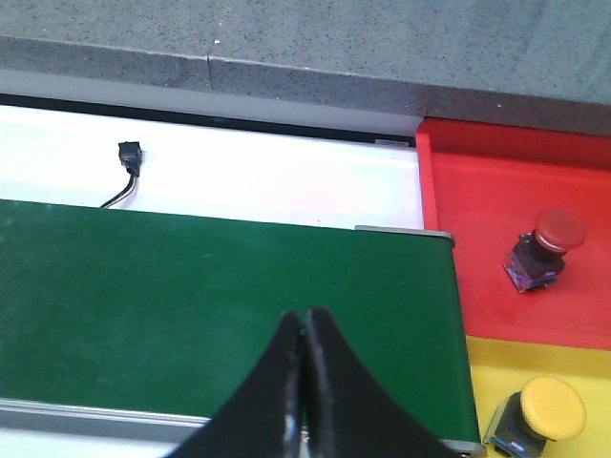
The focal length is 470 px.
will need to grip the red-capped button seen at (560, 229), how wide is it About 3.8 centimetres
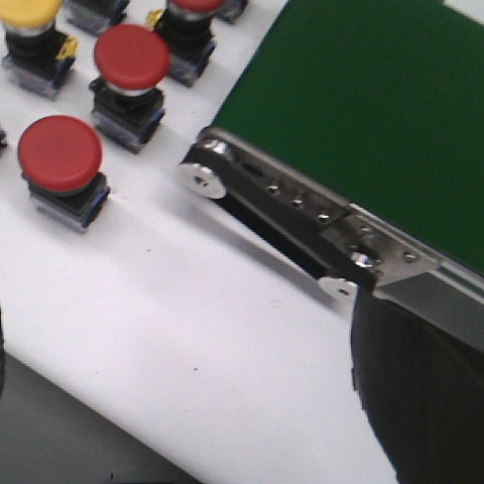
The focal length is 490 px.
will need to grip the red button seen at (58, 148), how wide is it About 3.7 centimetres
